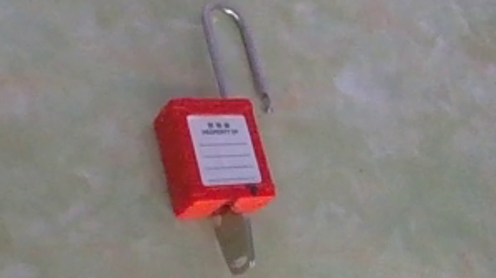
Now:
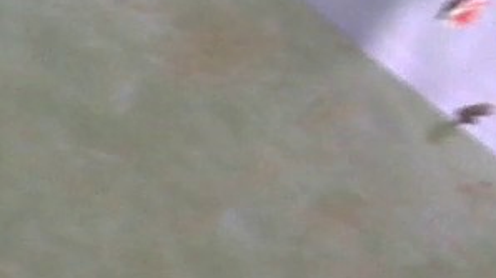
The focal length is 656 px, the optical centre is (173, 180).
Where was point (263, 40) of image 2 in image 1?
out of view
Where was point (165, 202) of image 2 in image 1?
[267, 70]
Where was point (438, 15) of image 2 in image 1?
out of view
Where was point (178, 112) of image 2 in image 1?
out of view
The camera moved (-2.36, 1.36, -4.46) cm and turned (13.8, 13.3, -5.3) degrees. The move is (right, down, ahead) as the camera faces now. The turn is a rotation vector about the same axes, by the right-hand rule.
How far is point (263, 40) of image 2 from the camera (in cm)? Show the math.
In image 1: out of view, so can't triangulate
Depth ≈ 54.0 cm
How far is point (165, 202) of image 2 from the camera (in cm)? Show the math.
In image 1: (267, 70)
Lens distortion: small
With the camera's turn undone = (267, 70) rotated by (-13.8, -13.3, 5.3) degrees = (116, 232)
Parallax in x = 116 - 165 = -49 px
Pixels from centre = 116 - 173 = -57 px
Depth = (focal length × move right - pixels from centre × move ahead) / parallax = (656 × (-2.36) - (-57) × (-4.46)) / (-49) = (-1548.16 - 254.22) / (-49) = -1802.38 / (-49) = 36.8 cm
